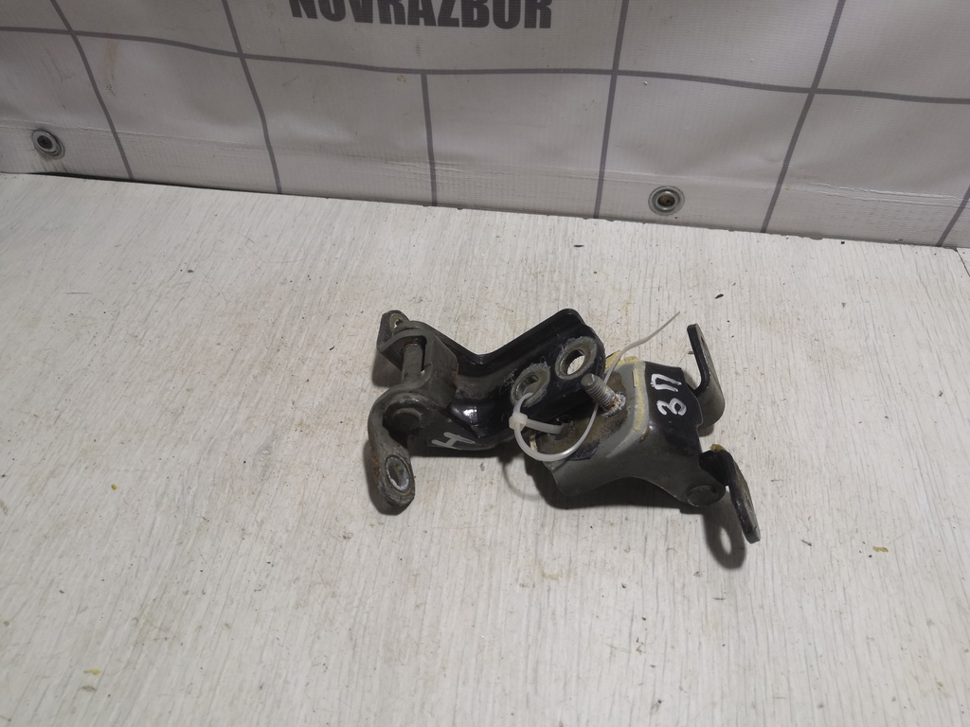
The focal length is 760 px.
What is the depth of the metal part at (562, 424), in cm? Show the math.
Edges: (368, 458), (750, 489)
Physical size ≈ 18.2 cm
Size in the image = √((750 − 368)² + (489 − 458)²) = 383 px
Distance = focal length × physical size / size in the image = 760 × 18.2 / 383 = 36.1 cm
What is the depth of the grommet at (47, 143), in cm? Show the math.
Edges: (32, 132), (62, 156)
Physical size ≈ 2.7 cm
Size in the image = √((62 − 32)² + (156 − 132)²) = 38 px
Distance = focal length × physical size / size in the image = 760 × 2.7 / 38 = 54.0 cm
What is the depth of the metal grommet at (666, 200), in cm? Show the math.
Edges: (648, 200), (683, 200)
Physical size ≈ 2.3 cm
Size in the image = 683 − 648 = 35 px
Distance = focal length × physical size / size in the image = 760 × 2.3 / 35 = 49.9 cm
